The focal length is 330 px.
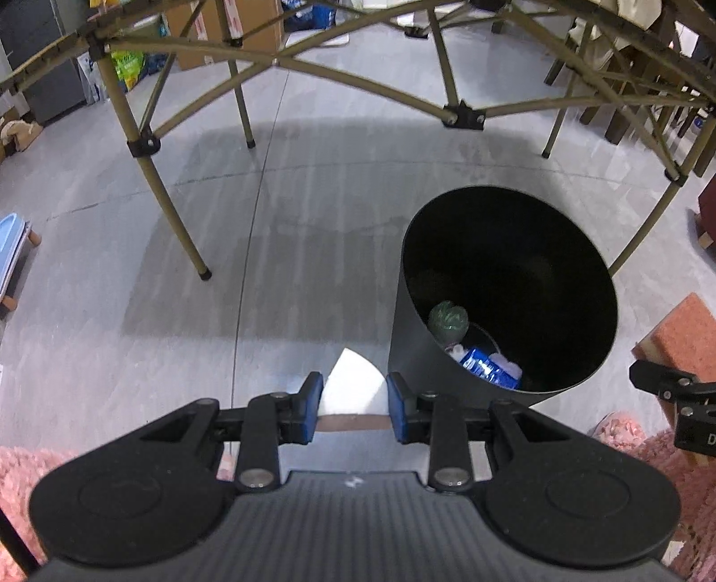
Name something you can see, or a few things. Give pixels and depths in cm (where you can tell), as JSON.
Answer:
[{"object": "sponge", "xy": [675, 331]}, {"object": "blue wrapper", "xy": [479, 362]}, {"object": "black round trash bin", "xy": [581, 268], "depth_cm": 30.3}]

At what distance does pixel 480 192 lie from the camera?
324mm

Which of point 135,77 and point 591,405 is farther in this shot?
point 135,77

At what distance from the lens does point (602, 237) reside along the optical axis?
2.141ft

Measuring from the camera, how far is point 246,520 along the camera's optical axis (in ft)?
0.15

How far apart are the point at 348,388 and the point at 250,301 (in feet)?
1.56

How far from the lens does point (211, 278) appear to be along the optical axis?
0.60m

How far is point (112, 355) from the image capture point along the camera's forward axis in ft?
1.71

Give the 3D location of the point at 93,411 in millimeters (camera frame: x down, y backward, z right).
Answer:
(215, -463, -498)

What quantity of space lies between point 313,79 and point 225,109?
345 millimetres

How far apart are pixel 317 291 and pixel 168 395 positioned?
0.32 metres

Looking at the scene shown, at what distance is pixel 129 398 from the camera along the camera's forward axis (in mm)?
482

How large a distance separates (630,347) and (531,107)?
0.53 meters

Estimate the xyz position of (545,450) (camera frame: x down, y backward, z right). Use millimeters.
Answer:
(35, -62, 43)

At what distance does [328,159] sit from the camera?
0.77 metres

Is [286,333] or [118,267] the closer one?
[286,333]

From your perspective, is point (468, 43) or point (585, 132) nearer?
point (585, 132)

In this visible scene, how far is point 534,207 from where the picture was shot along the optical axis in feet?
1.05
